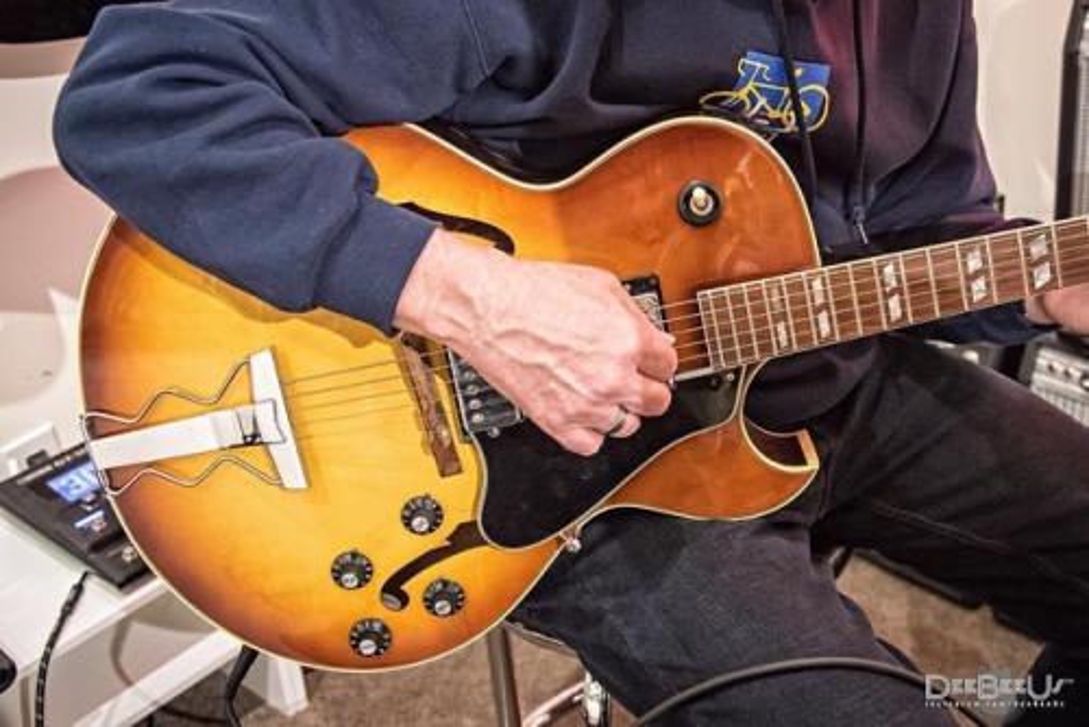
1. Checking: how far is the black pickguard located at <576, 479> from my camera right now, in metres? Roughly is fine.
around 1.22 m
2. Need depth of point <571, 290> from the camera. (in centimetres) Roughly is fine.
around 113 cm
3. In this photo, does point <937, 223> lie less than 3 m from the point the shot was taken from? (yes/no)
yes
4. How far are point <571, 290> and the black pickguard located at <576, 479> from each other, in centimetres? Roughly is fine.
around 15 cm
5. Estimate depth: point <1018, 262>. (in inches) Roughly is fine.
around 49 in
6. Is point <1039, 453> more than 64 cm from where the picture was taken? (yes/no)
yes
